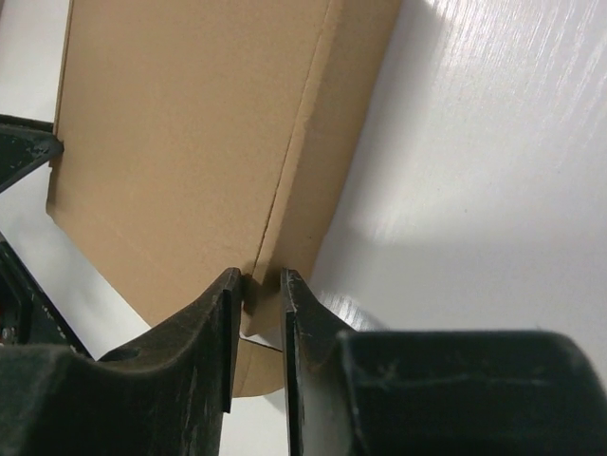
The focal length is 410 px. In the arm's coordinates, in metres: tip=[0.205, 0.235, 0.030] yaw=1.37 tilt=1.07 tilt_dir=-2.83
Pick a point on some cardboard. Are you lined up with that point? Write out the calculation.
Cardboard: pixel (215, 94)
Going straight down, the gripper lands at: (262, 277)
Gap right in the picture: about -0.018 m
Gap up in the picture: about 0.069 m
Picture right, in the arm's axes = (cos(yaw), sin(yaw)) = (cos(1.37), sin(1.37)) = (0.199, 0.980)
Picture up, in the arm's axes = (-sin(yaw), cos(yaw)) = (-0.980, 0.199)
Move = gap right * picture right + gap up * picture up = -0.018 * (0.199, 0.980) + 0.069 * (-0.980, 0.199) = (-0.071, -0.004) m
Goal = tip + move = (0.205, 0.235) + (-0.071, -0.004) = (0.134, 0.231) m
Length of the move = sqrt((-0.071)^2 + (-0.004)^2) = 0.071 m
Lined up (within 0.02 m)? 0.071 >= 0.02, so no
